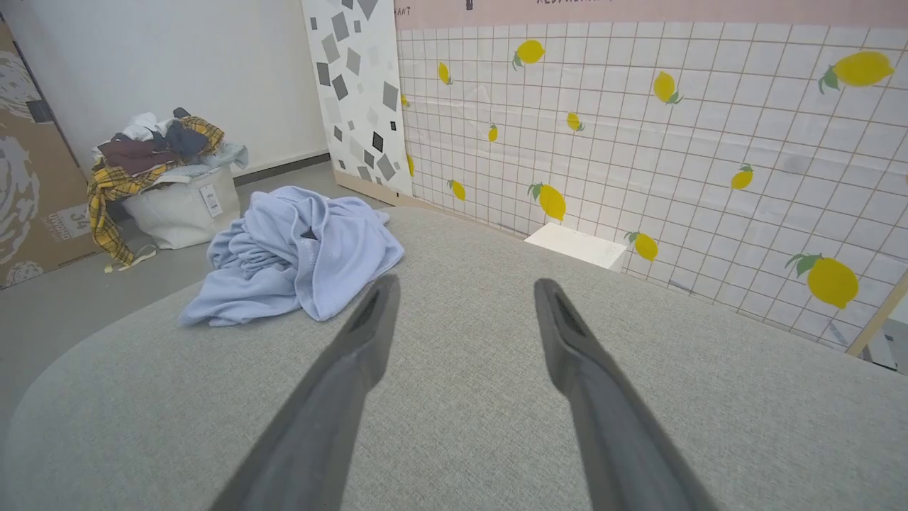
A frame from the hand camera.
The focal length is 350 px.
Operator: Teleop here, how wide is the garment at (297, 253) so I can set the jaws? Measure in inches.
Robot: 8.7 inches
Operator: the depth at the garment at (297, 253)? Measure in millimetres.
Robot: 316 millimetres
